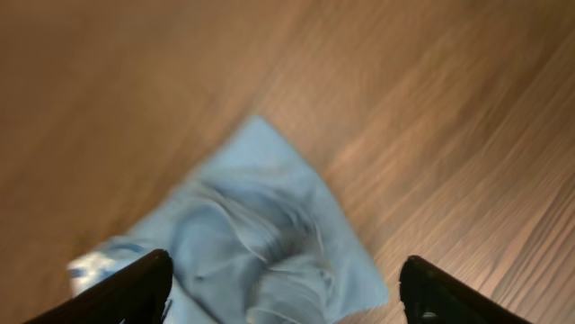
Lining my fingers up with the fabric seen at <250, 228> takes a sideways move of 1.3 inches left.
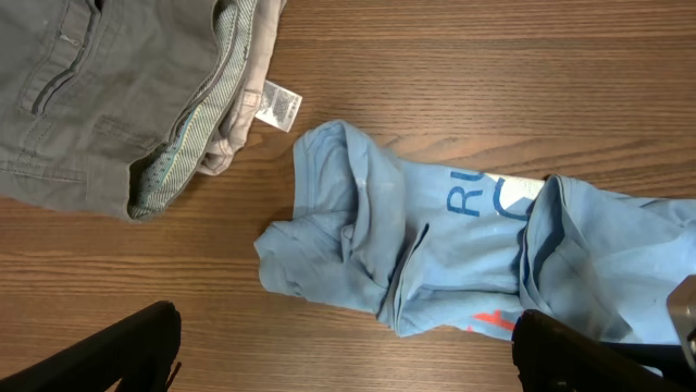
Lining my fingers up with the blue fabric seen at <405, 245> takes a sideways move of 1.8 inches right.
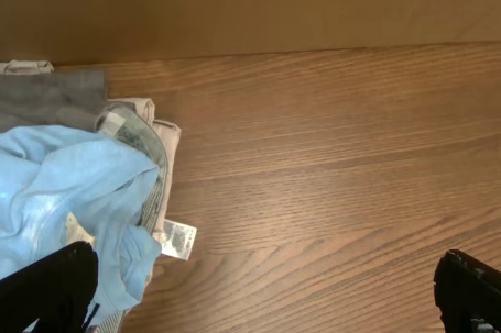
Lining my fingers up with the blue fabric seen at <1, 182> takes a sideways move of 8.3 inches left.
